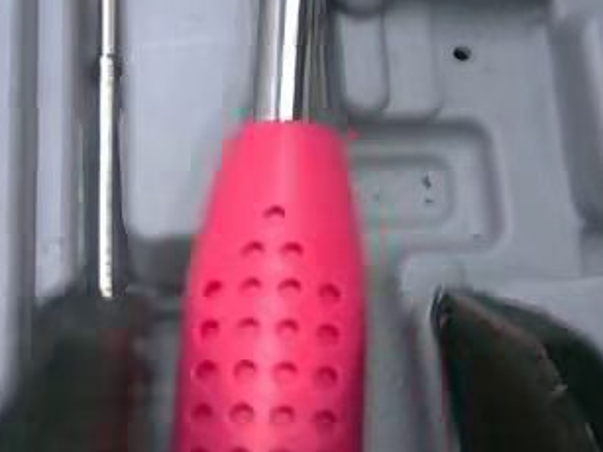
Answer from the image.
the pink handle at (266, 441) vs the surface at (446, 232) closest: pink handle at (266, 441)
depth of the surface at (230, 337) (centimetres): 8.5
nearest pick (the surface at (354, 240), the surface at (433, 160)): surface at (354, 240)
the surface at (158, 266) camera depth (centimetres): 10.4
